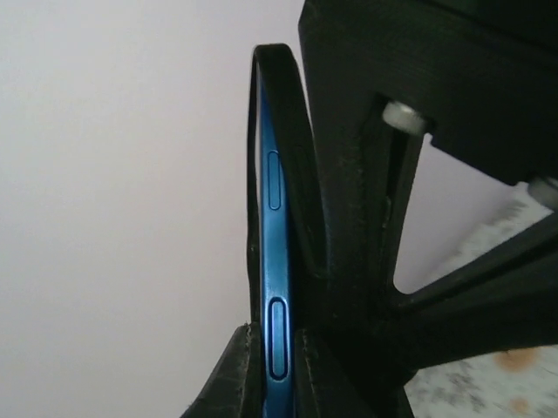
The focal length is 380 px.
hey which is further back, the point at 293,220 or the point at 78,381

The point at 78,381.

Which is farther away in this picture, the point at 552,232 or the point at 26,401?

The point at 26,401.

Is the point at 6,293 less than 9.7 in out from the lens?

No.

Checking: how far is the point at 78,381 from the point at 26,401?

Roughly 2.1 in.

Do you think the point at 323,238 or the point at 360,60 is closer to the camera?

The point at 360,60.

